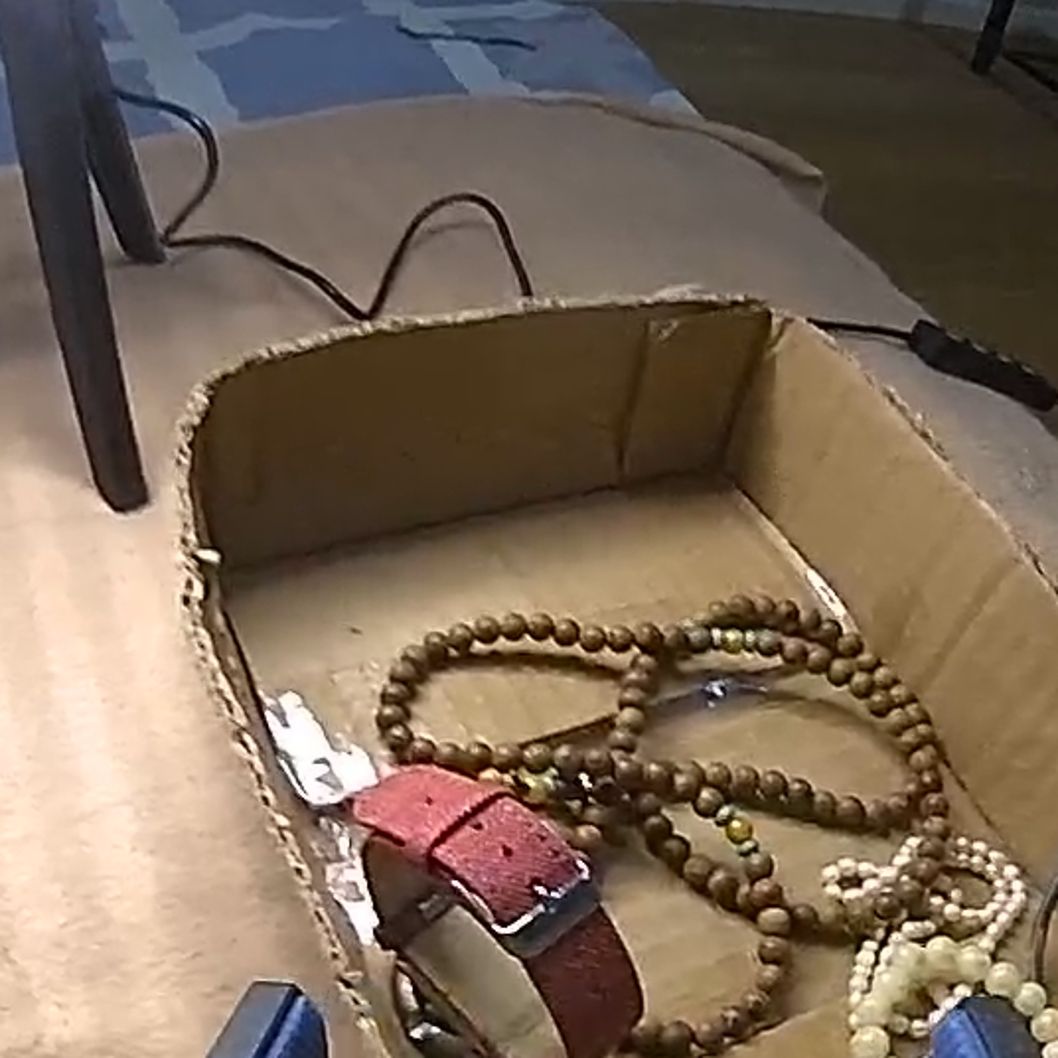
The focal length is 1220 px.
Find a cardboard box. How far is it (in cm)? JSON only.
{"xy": [575, 458], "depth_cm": 33.6}
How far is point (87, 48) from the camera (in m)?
0.306
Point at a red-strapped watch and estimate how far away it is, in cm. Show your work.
Pixel: (443, 841)
Edges: (345, 807), (642, 998)
Span in pixels = sqrt((642 - 345)**2 + (998 - 807)**2) = 353 px
Actual span ~ 6.3 cm
Distance from the camera = focal length * actual span / span in pixels = 1220 * 6.3 / 353 = 21.8 cm
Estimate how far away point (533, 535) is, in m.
0.331
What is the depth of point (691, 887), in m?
0.271
